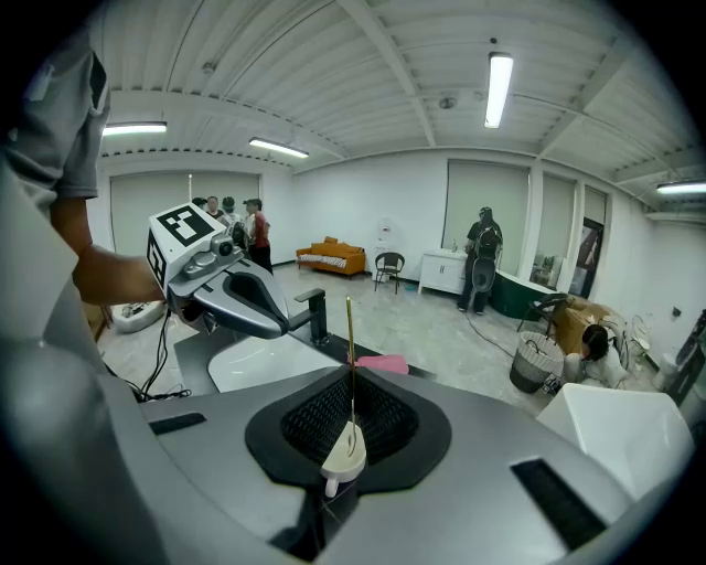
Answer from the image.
Guess how far the spot at pixel <320, 267> is from the lens. A rough figure will do.
385 cm

What distance is there between the spot at pixel <320, 267> and the spot at pixel <479, 355>? A rough figure will do.
340 cm

Which has the larger depth value, the spot at pixel <335, 217> or the spot at pixel <417, 141>?
The spot at pixel <335, 217>

How far from the camera would you say the spot at pixel <221, 162> is? A rough figure will do.
262 cm

How far away from the viewer does the spot at pixel <479, 355> sit? A rough figure will do.
143 cm

Estimate depth: the spot at pixel <434, 225>. A rough figure will do.
294 cm

